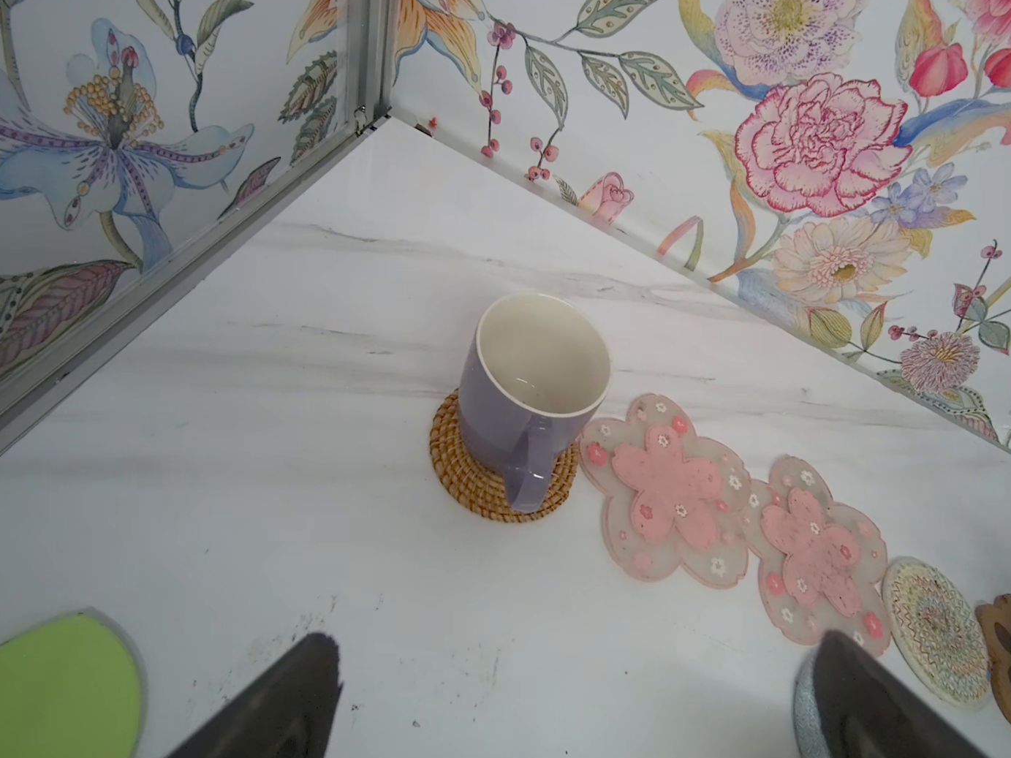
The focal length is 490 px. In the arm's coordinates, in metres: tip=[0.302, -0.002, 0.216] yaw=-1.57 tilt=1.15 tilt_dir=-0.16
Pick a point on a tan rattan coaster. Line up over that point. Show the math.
Tan rattan coaster: at (474, 484)
Going straight down, the gripper lands at: (423, 746)
Error right in the image: about 0.007 m
Error up in the image: about 0.133 m
Image right, in the arm's axes = (cos(yaw), sin(yaw)) = (cos(-1.57), sin(-1.57)) = (0.001, -1.000)
Image up, in the arm's axes = (-sin(yaw), cos(yaw)) = (1.000, 0.001)
Move = error right * image right + error up * image up = 0.007 * (0.001, -1.000) + 0.133 * (1.000, 0.001) = (0.133, -0.007) m
New position = tip + move = (0.302, -0.002) + (0.133, -0.007) = (0.435, -0.009) m
Length of the move = sqrt(0.133^2 + (-0.007)^2) = 0.133 m
Lined up to begin with (within 0.02 m)? 0.133 >= 0.02, so no
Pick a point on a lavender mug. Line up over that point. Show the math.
Lavender mug: at (536, 374)
Going straight down, the gripper lands at: (423, 746)
Error right in the image: about 0.039 m
Error up in the image: about 0.212 m
Image right, in the arm's axes = (cos(yaw), sin(yaw)) = (cos(-1.57), sin(-1.57)) = (0.001, -1.000)
Image up, in the arm's axes = (-sin(yaw), cos(yaw)) = (1.000, 0.001)
Move = error right * image right + error up * image up = 0.039 * (0.001, -1.000) + 0.212 * (1.000, 0.001) = (0.212, -0.039) m
New position = tip + move = (0.302, -0.002) + (0.212, -0.039) = (0.514, -0.041) m
Length of the move = sqrt(0.212^2 + (-0.039)^2) = 0.216 m
Lined up to begin with (within 0.02 m)? 0.216 >= 0.02, so no
